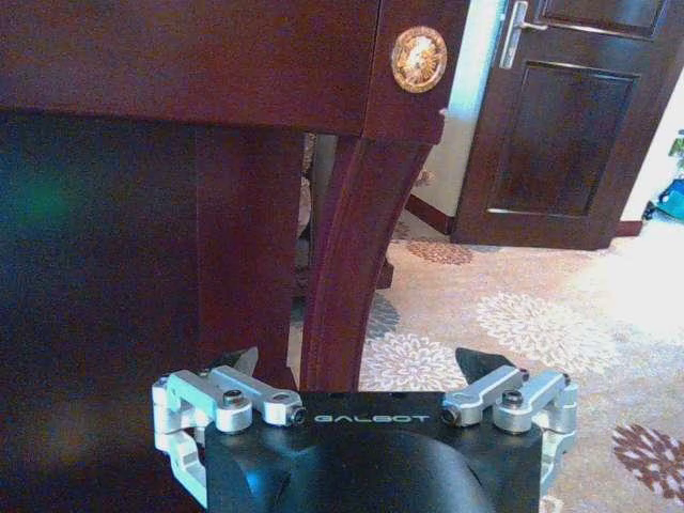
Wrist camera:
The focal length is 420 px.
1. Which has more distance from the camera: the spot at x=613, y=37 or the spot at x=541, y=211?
The spot at x=541, y=211 is the farther one.
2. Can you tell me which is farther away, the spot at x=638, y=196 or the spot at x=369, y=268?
The more distant is the spot at x=638, y=196.
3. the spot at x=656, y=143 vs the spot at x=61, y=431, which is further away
Looks like the spot at x=656, y=143.
